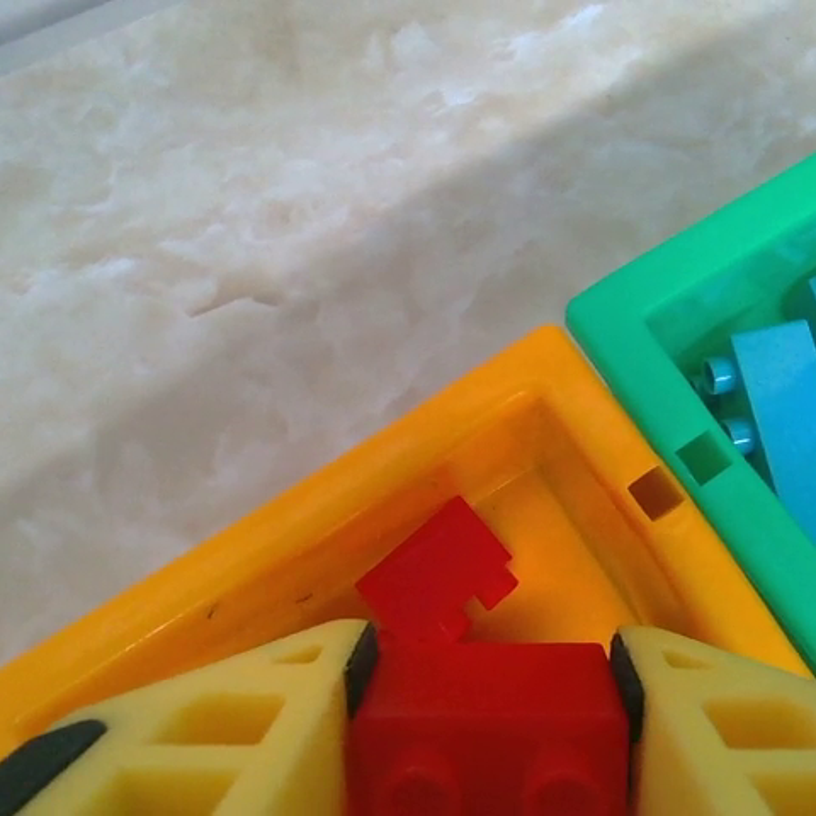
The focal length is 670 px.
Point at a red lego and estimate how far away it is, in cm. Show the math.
Position in the image: (487, 733)
Opposite edges: (349, 729), (628, 729)
Apparent size = 628 - 349 = 279 px
Real size ≈ 3.1 cm
Depth = focal length × real size / apparent size = 670 × 3.1 / 279 = 7.4 cm
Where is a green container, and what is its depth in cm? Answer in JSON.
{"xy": [755, 223], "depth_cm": 11.8}
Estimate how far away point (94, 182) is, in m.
0.22
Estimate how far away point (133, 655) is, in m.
0.11
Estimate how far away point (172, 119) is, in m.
0.22
